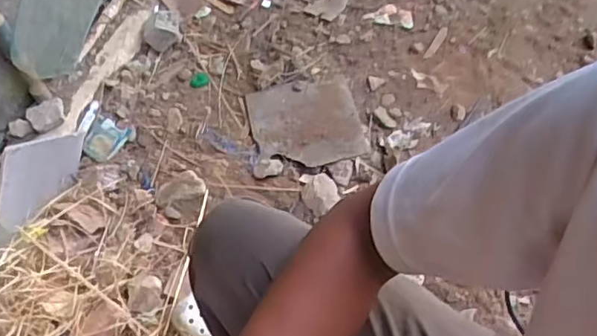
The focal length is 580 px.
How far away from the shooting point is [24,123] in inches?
44.57

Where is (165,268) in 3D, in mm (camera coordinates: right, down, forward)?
(-228, 173, 991)

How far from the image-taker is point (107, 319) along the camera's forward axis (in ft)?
2.98

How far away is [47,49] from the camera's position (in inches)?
44.69

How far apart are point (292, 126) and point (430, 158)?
0.77 meters

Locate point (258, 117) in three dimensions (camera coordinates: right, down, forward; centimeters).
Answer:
(-8.3, -10.1, 118.6)

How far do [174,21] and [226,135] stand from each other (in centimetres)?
31.0

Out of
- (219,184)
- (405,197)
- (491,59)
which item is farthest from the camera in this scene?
(491,59)

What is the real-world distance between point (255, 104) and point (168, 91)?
19.0 centimetres

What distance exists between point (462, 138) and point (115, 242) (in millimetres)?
782

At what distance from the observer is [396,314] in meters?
0.51

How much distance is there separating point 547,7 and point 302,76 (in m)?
0.61

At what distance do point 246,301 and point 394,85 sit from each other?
0.85 m

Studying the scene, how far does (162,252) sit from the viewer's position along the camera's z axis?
100.0 cm

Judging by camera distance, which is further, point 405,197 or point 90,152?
point 90,152

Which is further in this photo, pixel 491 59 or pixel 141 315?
pixel 491 59

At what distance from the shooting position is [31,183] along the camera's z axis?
39.97 inches

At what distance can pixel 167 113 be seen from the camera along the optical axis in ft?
3.96

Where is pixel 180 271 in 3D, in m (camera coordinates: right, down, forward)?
(-0.199, 0.175, 0.972)

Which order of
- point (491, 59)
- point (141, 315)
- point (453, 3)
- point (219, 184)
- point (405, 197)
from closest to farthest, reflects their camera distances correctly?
point (405, 197) → point (141, 315) → point (219, 184) → point (491, 59) → point (453, 3)

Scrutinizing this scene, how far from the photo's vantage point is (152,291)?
3.050ft

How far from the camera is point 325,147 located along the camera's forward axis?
1.14m

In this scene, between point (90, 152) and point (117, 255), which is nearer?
point (117, 255)
